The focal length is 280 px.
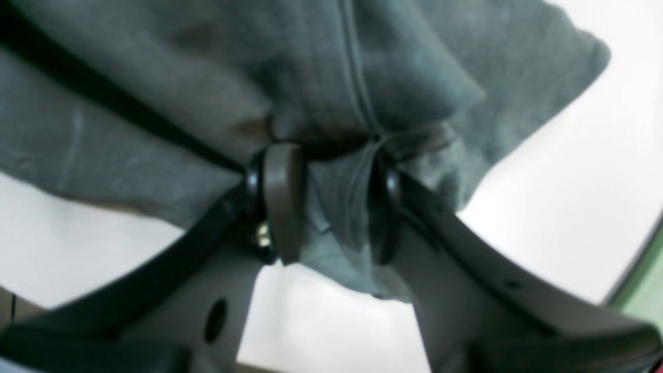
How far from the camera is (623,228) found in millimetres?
162

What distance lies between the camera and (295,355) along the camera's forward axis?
0.142 metres

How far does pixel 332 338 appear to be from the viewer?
14.3 cm

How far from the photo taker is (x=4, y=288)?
0.338ft

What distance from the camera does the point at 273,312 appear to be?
130 mm

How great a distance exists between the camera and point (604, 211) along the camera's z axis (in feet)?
0.511

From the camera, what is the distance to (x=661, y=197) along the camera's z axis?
0.158m

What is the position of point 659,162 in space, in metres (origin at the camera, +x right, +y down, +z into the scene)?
(0.174, -0.013, 0.148)

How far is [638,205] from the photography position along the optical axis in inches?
6.19

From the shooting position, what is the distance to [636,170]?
0.149 m
